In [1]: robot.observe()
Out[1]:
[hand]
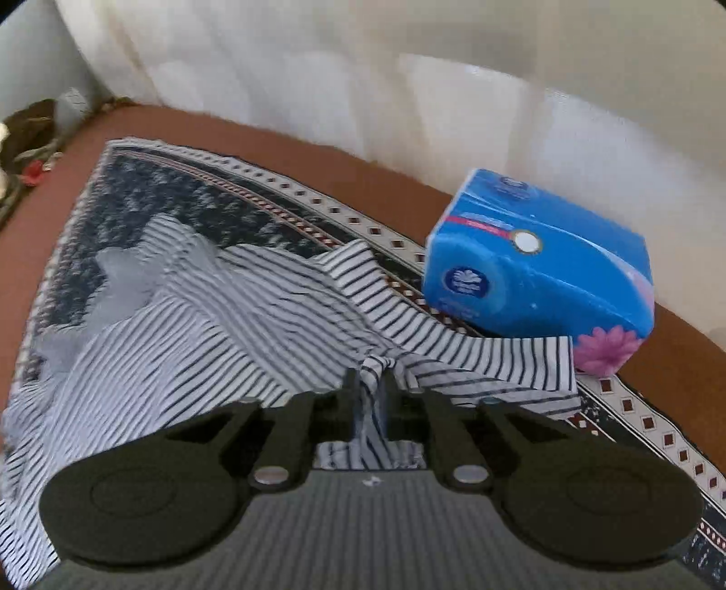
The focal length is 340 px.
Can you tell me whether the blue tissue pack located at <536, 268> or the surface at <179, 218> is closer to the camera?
blue tissue pack located at <536, 268>
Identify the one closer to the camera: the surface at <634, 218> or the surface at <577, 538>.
surface at <577, 538>
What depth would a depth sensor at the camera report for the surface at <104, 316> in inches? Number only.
9.3
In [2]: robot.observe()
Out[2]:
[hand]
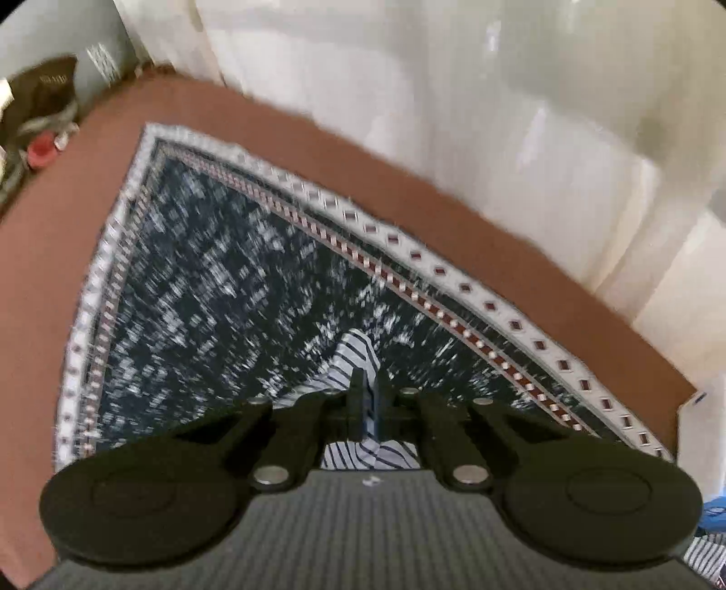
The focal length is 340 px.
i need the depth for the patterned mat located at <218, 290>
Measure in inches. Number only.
7.5
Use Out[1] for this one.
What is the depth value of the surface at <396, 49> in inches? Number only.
7.5
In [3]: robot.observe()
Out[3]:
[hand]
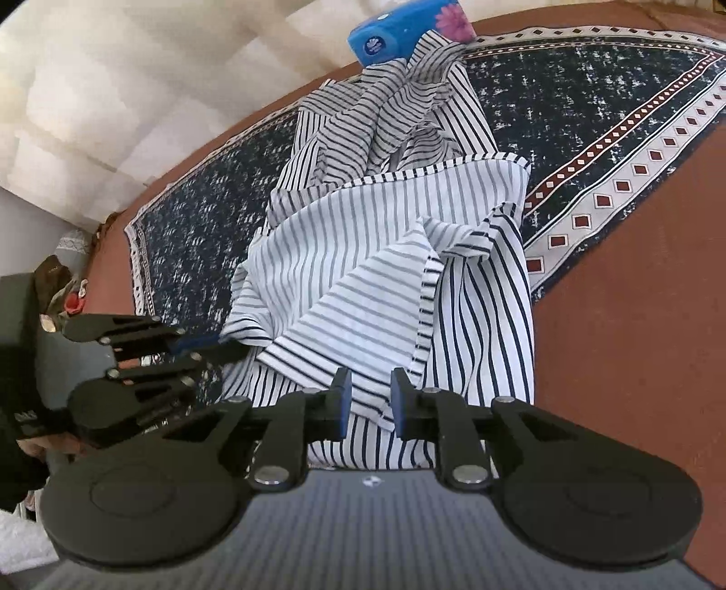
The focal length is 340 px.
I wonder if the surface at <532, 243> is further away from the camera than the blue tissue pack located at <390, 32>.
No.
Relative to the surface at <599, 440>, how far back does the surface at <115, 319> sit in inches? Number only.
6.3
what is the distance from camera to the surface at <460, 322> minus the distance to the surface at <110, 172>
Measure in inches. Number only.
-16.0
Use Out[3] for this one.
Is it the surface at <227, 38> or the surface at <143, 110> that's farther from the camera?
surface at <143, 110>
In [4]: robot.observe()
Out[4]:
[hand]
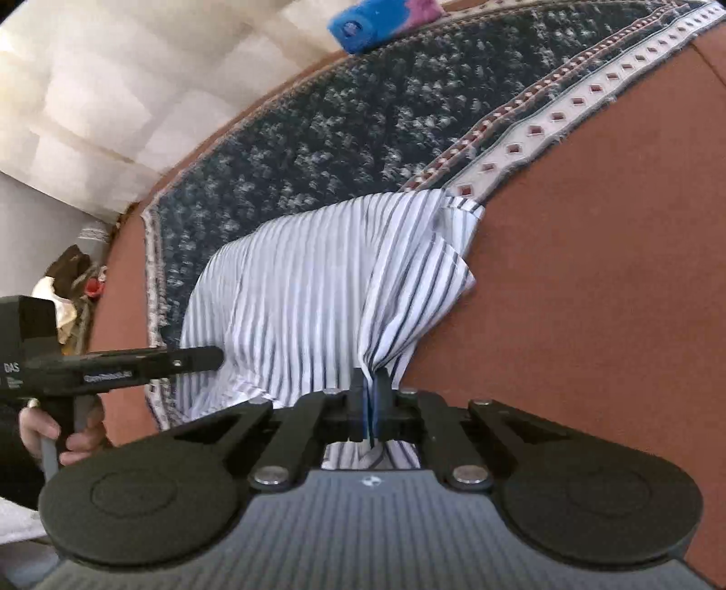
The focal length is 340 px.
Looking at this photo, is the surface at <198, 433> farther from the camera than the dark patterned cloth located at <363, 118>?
No.
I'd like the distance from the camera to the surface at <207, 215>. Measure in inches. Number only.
15.5
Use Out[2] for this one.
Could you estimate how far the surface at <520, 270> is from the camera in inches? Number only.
7.6
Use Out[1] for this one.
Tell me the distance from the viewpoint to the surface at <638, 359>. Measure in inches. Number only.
6.6
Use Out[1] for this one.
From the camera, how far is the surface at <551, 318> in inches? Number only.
5.9
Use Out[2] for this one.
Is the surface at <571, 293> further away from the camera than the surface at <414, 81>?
No.
